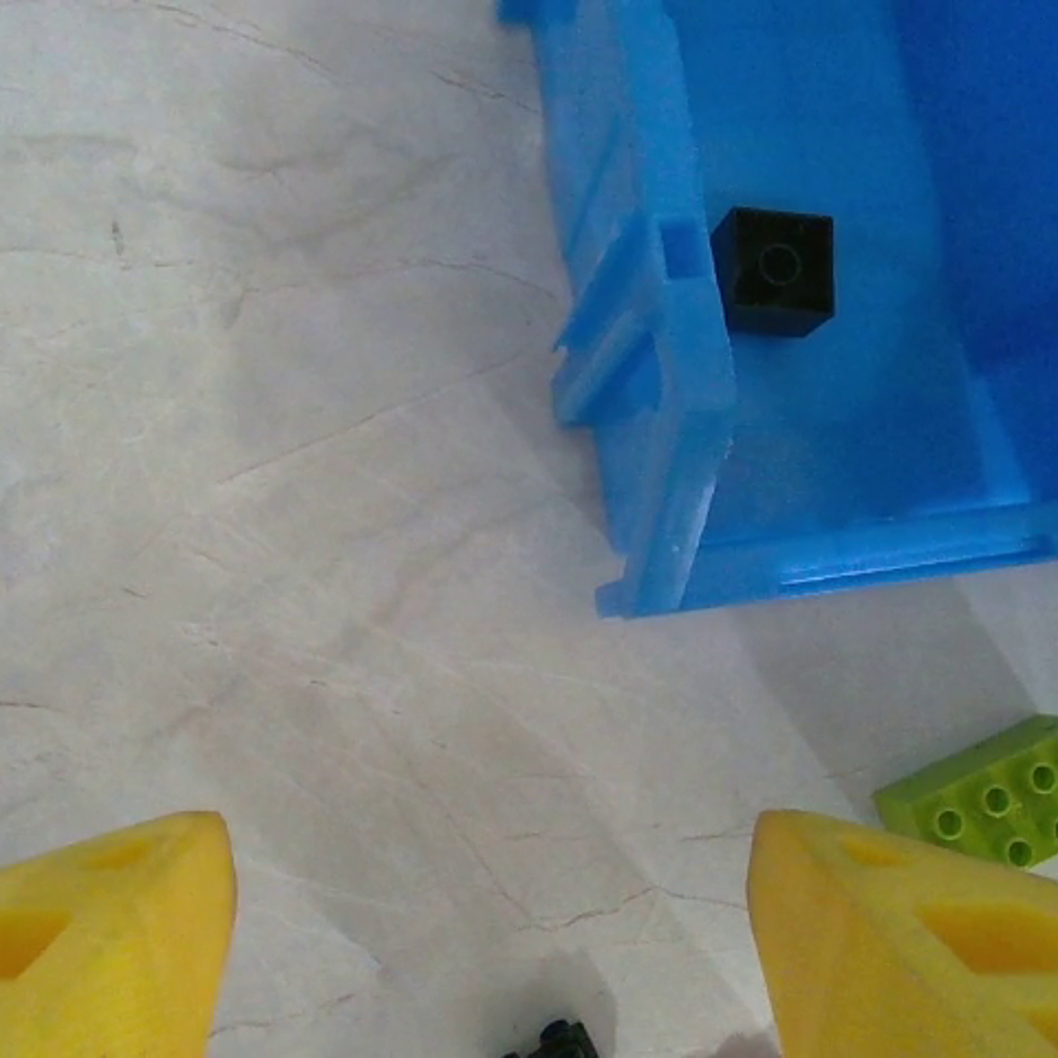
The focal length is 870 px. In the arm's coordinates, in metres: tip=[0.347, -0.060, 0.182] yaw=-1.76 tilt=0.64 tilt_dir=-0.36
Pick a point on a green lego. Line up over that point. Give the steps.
Green lego: at (1017, 799)
Spot straight below the gripper: (418, 749)
Error right in the picture ≈ 0.173 m
Error up in the picture ≈ -0.017 m
Picture right, in the arm's axes = (cos(yaw), sin(yaw)) = (cos(-1.76), sin(-1.76)) = (-0.188, -0.982)
Picture up, in the arm's axes = (-sin(yaw), cos(yaw)) = (0.982, -0.188)
Move = error right * picture right + error up * picture up = 0.173 * (-0.188, -0.982) + (-0.017) * (0.982, -0.188) = (-0.049, -0.167) m
Target = tip + move = (0.347, -0.060) + (-0.049, -0.167) = (0.298, -0.227) m
Distance to move = sqrt((-0.049)^2 + (-0.167)^2) = 0.174 m
Lined up already (within 0.02 m)? 0.174 >= 0.02, so no
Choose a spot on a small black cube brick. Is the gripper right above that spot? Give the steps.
Small black cube brick: at (772, 254)
Spot straight below the gripper: (418, 749)
Error right in the picture ≈ 0.104 m
Error up in the picture ≈ 0.144 m
Picture right, in the arm's axes = (cos(yaw), sin(yaw)) = (cos(-1.76), sin(-1.76)) = (-0.188, -0.982)
Picture up, in the arm's axes = (-sin(yaw), cos(yaw)) = (0.982, -0.188)
Move = error right * picture right + error up * picture up = 0.104 * (-0.188, -0.982) + 0.144 * (0.982, -0.188) = (0.122, -0.129) m
Target = tip + move = (0.347, -0.060) + (0.122, -0.129) = (0.469, -0.189) m
Distance to move = sqrt(0.122^2 + (-0.129)^2) = 0.178 m
Lined up (within 0.02 m)? 0.178 >= 0.02, so no
